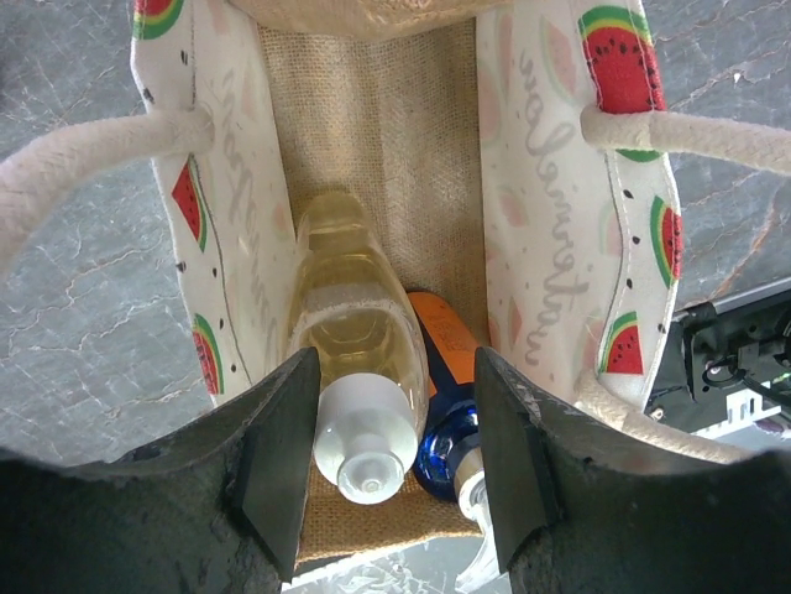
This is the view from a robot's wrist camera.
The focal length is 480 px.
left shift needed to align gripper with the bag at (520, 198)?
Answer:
No
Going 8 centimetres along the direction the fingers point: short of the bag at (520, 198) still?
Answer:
Yes
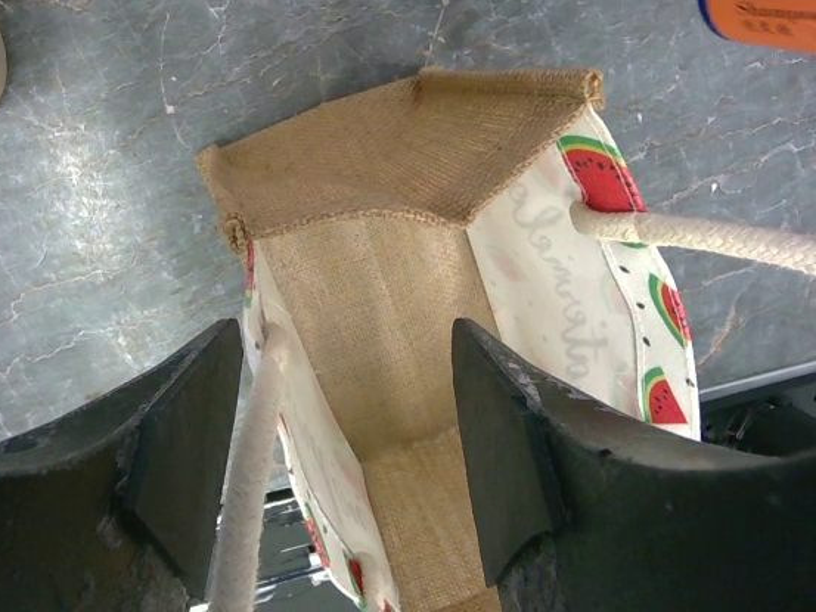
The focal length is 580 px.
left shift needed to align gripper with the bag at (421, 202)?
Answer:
No
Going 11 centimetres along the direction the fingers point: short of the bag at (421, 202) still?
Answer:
No
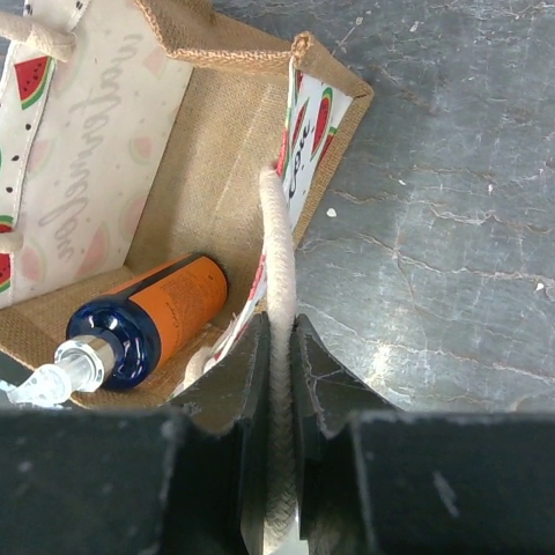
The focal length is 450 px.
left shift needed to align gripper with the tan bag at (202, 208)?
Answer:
Yes
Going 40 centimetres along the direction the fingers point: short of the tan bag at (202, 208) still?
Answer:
No
